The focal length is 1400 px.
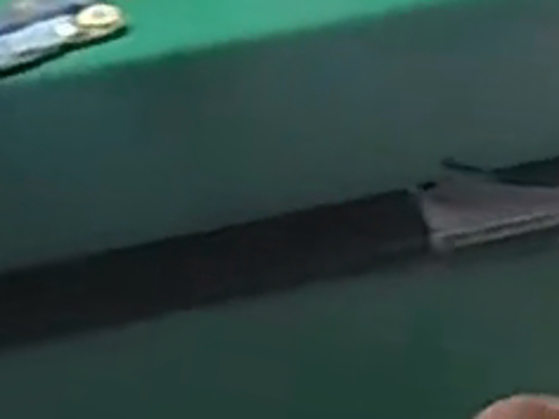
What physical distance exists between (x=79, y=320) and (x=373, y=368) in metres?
0.145

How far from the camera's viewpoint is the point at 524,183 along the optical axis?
68.8 cm

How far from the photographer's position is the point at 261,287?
2.258 ft

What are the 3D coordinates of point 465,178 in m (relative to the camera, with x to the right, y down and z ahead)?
(0.092, -0.015, 0.685)

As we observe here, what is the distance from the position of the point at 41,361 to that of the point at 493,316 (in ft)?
0.721

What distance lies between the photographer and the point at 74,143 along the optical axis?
38.30 inches

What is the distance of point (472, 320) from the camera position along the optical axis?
26.37 inches

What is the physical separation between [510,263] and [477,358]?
0.158 ft

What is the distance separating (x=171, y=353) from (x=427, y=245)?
136mm

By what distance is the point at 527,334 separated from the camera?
2.193ft

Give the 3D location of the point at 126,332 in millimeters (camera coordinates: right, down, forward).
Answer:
(-75, 60, 687)

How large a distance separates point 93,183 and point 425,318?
385mm

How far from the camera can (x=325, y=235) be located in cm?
68.6

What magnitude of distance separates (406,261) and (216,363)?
10.5cm

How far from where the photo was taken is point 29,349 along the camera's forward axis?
2.230 ft

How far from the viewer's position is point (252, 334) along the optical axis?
0.685m

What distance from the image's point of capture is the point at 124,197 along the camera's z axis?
100.4cm

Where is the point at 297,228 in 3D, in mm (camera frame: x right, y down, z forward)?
(9, 9, 688)
